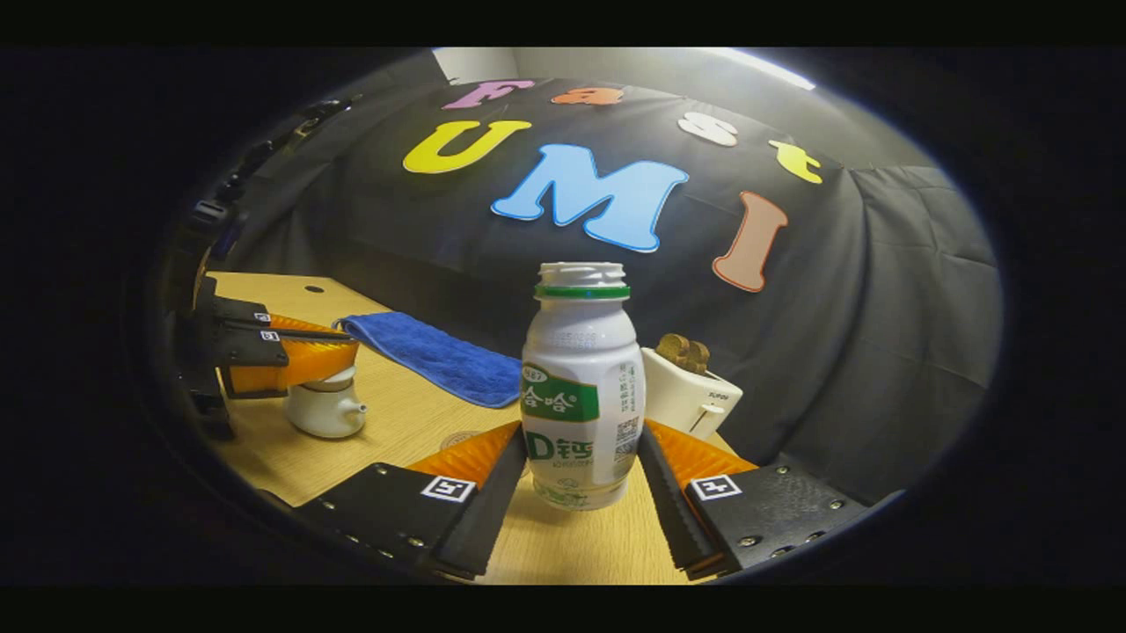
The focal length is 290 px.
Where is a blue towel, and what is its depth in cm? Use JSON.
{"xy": [475, 372], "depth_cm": 42.0}
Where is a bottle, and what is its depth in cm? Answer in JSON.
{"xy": [584, 370], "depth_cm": 10.5}
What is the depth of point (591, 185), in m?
0.518
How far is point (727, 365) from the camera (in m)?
0.548
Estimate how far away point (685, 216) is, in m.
0.503
